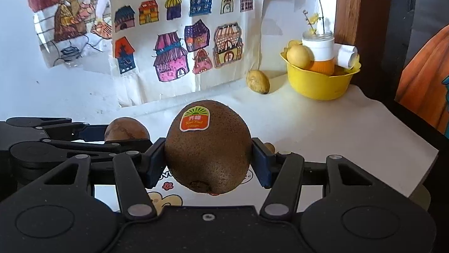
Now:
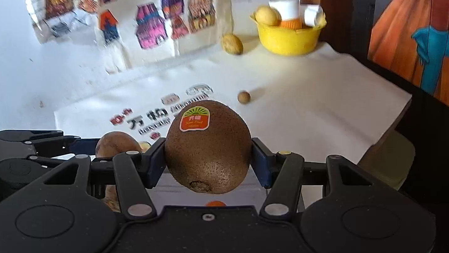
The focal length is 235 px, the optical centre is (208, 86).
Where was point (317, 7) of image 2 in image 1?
[351, 47]
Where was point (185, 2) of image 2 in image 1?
[211, 34]
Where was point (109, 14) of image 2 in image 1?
[126, 41]
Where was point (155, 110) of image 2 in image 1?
hidden
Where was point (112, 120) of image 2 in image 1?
hidden
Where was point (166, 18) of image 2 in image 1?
[189, 50]
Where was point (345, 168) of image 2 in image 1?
on the gripper
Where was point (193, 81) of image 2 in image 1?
hidden
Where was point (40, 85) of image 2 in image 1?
[47, 109]
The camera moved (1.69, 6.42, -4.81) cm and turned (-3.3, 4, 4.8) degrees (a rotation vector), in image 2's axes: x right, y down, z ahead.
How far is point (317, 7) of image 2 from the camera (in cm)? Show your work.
Same point in image 1: (351, 47)
Lens distortion: too large to triangulate
Depth ≈ 58.0 cm
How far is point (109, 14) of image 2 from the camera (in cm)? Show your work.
Same point in image 1: (126, 41)
Lens distortion: too large to triangulate
Depth ≈ 48.9 cm
